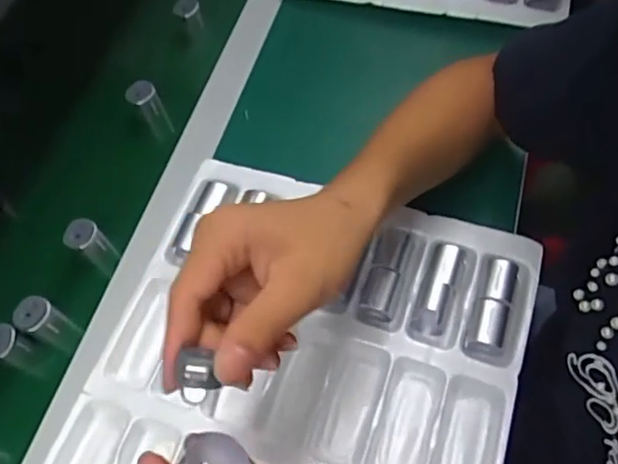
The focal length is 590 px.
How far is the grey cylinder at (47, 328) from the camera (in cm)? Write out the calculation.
Edges: (15, 307), (80, 338)
Real span ≈ 6.3 cm
Span in pixels = √((80 − 15)² + (338 − 307)²) = 72 px
Depth = focal length × real span ÷ span in pixels = 590 × 6.3 ÷ 72 = 51.6 cm
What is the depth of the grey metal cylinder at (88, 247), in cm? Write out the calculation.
Edges: (68, 225), (117, 263)
Real span ≈ 5.9 cm
Span in pixels = √((117 − 68)² + (263 − 225)²) = 62 px
Depth = focal length × real span ÷ span in pixels = 590 × 5.9 ÷ 62 = 56.1 cm
